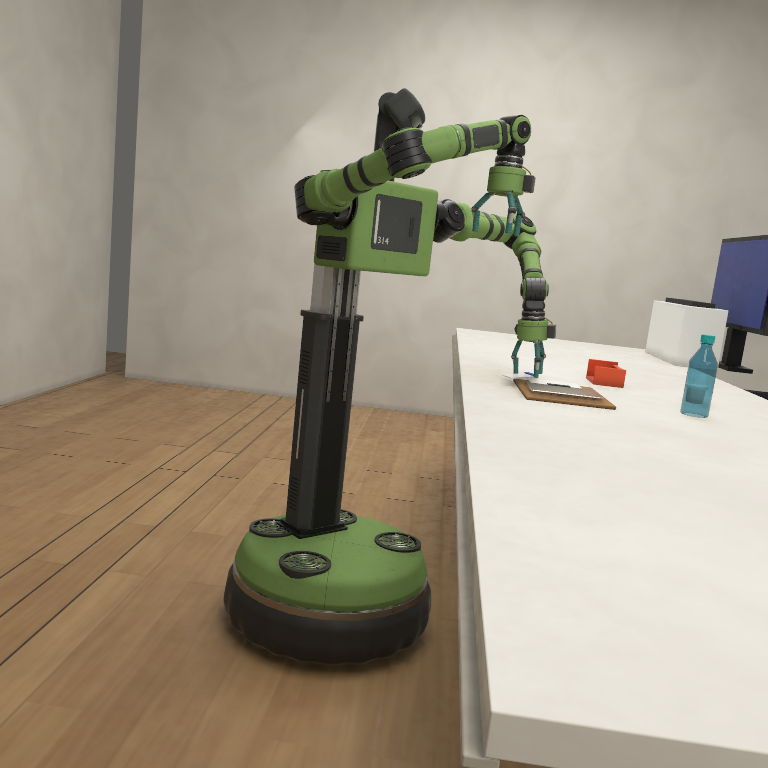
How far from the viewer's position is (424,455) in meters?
4.050

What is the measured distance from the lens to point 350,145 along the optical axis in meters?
4.903

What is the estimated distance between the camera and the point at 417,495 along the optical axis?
3.344m

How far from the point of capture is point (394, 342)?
16.691 feet

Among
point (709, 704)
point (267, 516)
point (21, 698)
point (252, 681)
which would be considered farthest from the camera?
point (267, 516)

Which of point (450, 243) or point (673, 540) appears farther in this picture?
point (450, 243)

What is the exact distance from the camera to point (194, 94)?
494.1 cm

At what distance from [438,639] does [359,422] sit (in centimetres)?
265.8

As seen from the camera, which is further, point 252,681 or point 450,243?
point 450,243

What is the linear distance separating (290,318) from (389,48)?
1.893 metres

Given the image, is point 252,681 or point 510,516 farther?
point 252,681

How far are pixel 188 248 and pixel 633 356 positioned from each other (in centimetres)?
322.6

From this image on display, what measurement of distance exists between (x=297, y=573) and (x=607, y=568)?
1191mm

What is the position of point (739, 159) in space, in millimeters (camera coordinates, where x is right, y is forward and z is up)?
(2277, 4701, 1438)

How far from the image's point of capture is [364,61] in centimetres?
481.0

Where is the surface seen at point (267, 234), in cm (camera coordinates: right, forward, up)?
(-80.1, 504.7, 102.8)

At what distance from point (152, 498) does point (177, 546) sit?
0.492 metres

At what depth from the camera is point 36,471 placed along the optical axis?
3.113 metres

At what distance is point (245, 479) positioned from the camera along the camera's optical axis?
330.6 centimetres

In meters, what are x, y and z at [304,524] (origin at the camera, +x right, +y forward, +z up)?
(-0.227, 2.097, -0.401)

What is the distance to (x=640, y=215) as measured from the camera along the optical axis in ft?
15.778

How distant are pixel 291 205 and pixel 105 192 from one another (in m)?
1.293

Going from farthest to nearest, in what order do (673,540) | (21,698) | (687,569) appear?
1. (21,698)
2. (673,540)
3. (687,569)
